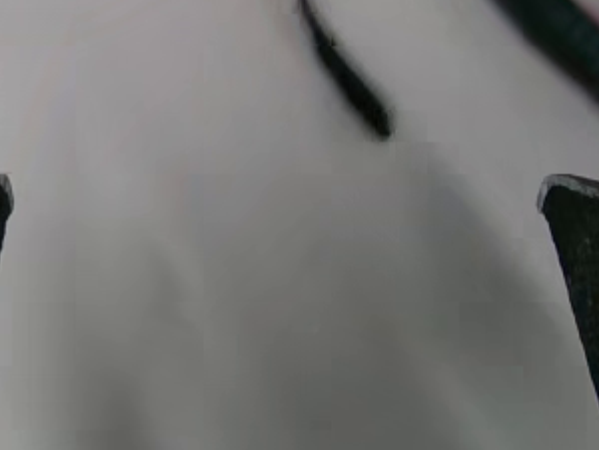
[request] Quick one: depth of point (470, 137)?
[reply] 198 mm
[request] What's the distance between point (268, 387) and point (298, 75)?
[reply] 77 mm
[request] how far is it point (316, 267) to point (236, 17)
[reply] 70 mm
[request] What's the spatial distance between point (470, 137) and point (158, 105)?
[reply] 77 mm
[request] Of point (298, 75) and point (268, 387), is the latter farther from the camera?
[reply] no
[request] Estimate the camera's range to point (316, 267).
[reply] 177 mm
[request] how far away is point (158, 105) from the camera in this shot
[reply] 187 mm
